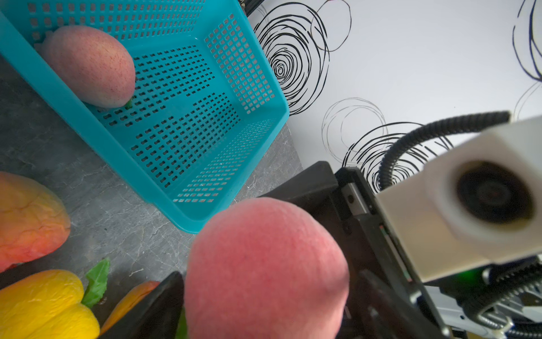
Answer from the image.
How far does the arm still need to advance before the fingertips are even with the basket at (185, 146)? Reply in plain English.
0.241 m or so.
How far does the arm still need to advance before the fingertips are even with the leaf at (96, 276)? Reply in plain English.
0.046 m or so.
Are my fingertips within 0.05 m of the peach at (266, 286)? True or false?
True
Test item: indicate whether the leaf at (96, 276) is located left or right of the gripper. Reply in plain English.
Left!
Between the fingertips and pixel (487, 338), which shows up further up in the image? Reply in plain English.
In the image, the fingertips appear further up.
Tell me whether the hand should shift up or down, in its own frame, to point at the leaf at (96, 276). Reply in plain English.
Go down.
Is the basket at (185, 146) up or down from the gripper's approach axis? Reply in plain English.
It's down.
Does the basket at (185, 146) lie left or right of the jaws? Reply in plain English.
Easy: left.
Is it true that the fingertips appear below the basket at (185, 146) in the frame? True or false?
True.
